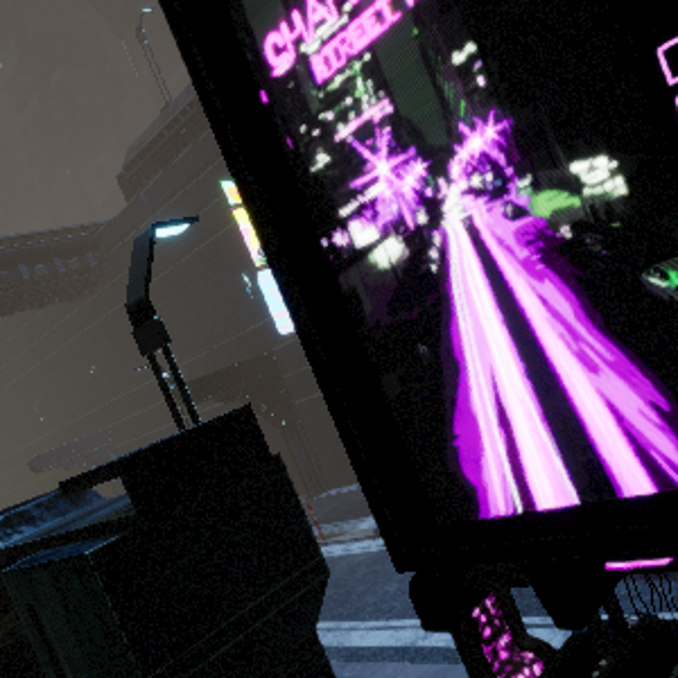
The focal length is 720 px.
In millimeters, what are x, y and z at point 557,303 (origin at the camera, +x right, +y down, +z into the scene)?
(793, -119, 2639)

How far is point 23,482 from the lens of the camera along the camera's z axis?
39.6m

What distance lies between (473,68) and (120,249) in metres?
26.5

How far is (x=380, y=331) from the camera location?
3.20 m

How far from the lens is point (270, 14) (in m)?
3.17

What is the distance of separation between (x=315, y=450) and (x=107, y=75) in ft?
122

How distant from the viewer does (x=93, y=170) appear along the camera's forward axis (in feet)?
174

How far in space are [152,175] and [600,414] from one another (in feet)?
83.5

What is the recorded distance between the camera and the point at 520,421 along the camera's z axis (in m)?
2.85

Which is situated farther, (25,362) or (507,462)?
(25,362)

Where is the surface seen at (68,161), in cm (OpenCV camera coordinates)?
(-1931, -1250, 5298)

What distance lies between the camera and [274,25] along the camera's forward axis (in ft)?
10.4

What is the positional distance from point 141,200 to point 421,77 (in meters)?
24.6

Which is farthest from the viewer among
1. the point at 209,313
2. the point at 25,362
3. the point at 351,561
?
the point at 25,362

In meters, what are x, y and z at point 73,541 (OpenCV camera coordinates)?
(-1.94, 1.49, 5.20)

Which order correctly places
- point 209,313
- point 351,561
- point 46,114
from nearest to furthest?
point 351,561, point 209,313, point 46,114

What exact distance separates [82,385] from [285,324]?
1566 cm

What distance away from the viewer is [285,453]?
24692mm

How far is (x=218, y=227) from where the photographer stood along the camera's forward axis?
23.7m

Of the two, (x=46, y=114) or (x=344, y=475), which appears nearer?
(x=344, y=475)

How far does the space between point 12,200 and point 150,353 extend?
56453 mm

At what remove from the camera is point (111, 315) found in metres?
29.2

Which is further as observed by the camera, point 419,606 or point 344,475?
point 344,475
